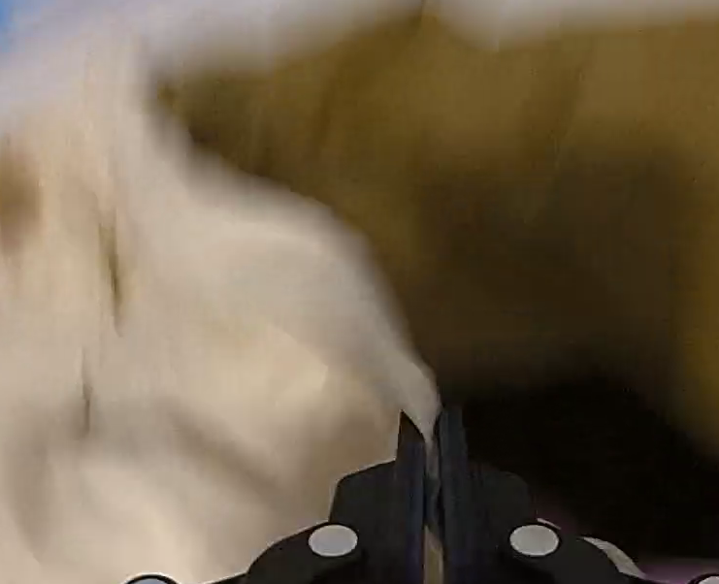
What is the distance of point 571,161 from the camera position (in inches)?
6.64

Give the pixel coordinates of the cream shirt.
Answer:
(82,406)

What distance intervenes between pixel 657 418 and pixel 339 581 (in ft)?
0.360

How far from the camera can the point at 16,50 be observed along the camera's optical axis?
0.282 meters

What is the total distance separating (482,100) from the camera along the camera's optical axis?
0.188 m

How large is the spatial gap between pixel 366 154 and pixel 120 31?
16.3 centimetres

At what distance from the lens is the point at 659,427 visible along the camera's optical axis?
0.470ft

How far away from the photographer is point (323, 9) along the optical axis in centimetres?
24.0

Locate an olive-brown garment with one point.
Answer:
[665, 193]

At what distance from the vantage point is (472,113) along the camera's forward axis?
7.44 inches

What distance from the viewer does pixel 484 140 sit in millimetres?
185

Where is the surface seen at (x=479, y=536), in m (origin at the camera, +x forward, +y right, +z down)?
(0.079, 0.017, 0.035)

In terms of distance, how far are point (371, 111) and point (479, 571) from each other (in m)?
0.170

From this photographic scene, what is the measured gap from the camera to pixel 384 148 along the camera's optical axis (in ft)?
0.666

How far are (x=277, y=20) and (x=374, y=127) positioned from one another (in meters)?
0.090

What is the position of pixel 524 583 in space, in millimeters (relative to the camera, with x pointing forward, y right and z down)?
(69, 21, 39)
